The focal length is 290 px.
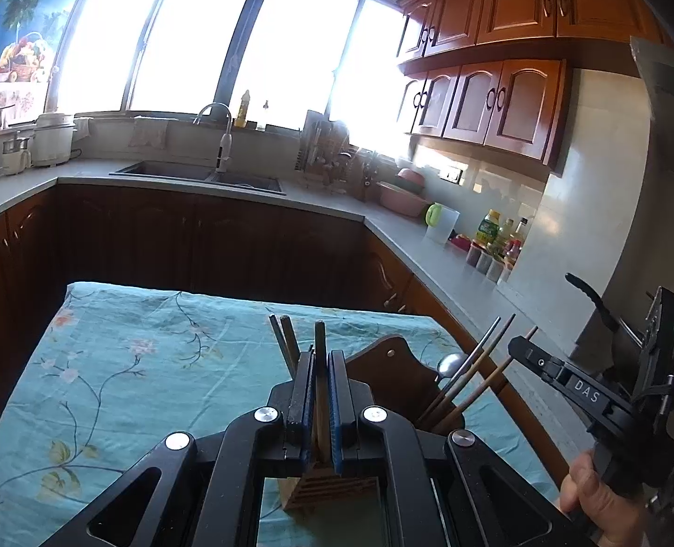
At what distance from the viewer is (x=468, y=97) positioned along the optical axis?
3.285 ft

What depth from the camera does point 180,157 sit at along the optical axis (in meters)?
1.33

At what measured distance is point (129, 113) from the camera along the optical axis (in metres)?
1.23

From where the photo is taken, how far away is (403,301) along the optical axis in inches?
34.62

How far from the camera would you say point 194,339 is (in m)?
0.38

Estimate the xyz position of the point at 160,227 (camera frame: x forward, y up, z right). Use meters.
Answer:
(1.009, 0.194, -0.712)

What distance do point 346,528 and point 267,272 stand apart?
3.646 ft

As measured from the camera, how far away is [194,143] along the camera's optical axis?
132.5 cm

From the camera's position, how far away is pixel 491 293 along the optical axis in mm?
826

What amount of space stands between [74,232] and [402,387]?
1389 millimetres

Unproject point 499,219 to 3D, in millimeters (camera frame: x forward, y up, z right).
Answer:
(1138, 250, 731)

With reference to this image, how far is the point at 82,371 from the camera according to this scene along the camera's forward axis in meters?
0.24

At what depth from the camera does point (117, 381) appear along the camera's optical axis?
263mm

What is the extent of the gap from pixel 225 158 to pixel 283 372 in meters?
1.28

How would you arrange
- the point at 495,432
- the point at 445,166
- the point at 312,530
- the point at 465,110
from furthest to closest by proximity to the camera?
the point at 445,166
the point at 465,110
the point at 495,432
the point at 312,530

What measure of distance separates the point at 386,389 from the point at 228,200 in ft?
3.33

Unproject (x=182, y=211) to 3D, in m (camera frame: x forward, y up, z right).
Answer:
(1.007, 0.254, -0.606)

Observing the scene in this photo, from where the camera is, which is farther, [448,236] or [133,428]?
[448,236]

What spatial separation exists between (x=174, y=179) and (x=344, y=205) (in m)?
0.76

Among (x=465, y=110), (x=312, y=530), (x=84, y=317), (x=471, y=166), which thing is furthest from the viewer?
(x=471, y=166)

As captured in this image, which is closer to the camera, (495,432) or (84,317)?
(84,317)

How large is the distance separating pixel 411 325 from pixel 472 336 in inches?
5.92

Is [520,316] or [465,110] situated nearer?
[520,316]
